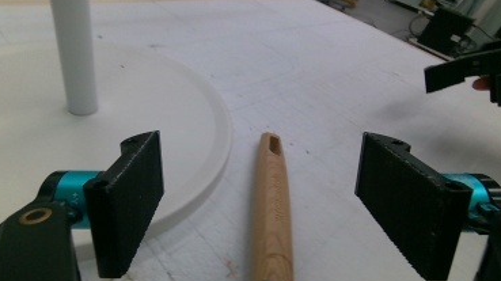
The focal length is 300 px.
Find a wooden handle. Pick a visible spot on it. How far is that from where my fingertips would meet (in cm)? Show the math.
Where the fingertips would meet: pixel (257, 156), depth: about 11.4 cm
Wooden handle: pixel (273, 228), depth: about 15.3 cm
Forward = object depth - fingertip depth = 15.3 - 11.4 = 3.9 cm
Right of the fingertips: about 1.2 cm
Down from the fingertips: about 4.0 cm
Distance = sqrt(forward^2 + right^2 + down^2) = sqrt(3.9^2 + 1.2^2 + 4.0^2) = 5.7 cm
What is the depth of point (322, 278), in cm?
15.8
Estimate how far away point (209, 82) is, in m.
0.29
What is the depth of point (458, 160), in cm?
28.3
